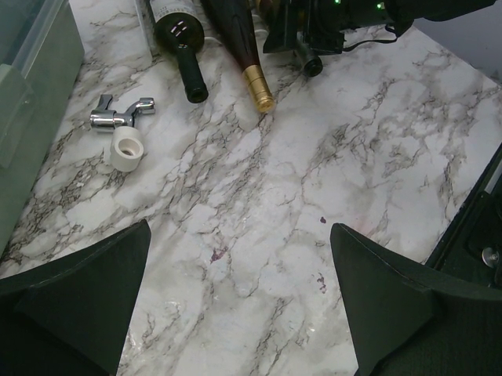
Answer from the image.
Looking at this picture, how long is the white cap at (x=128, y=150)?
1. 3.4 cm
2. 2.0 cm
3. 5.7 cm
4. 9.6 cm
Answer: 3
What distance separates the bottle at (x=178, y=30) from the camera?
1. 42.2 cm
2. 18.3 cm
3. 27.8 cm
Answer: 1
